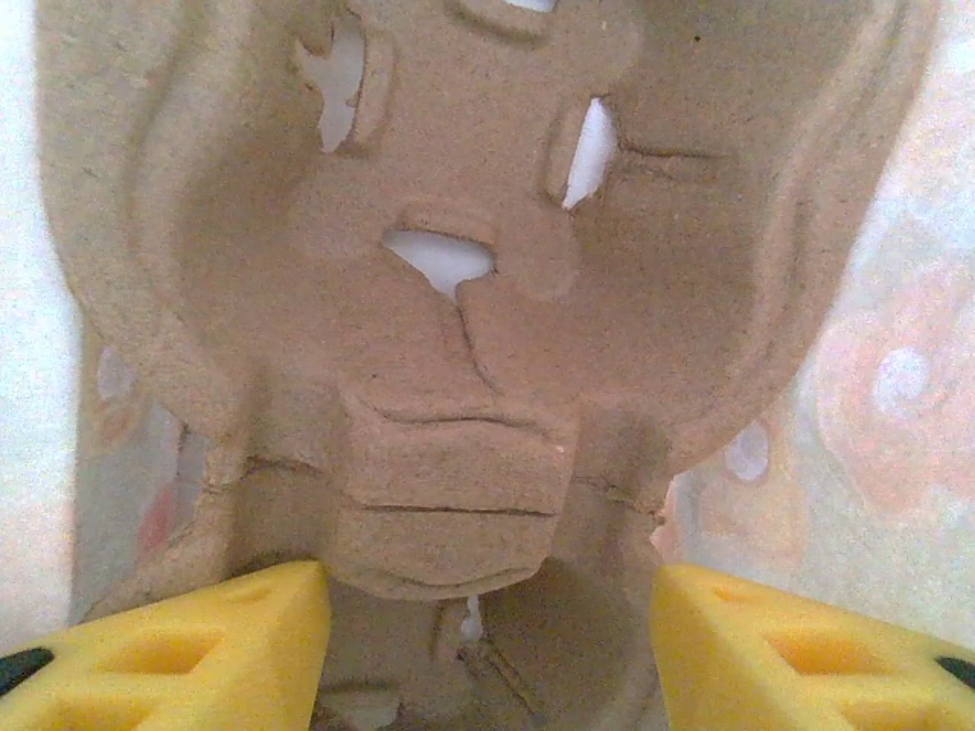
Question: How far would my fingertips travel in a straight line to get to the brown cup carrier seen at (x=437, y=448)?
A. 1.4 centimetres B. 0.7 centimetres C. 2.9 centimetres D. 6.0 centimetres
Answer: C

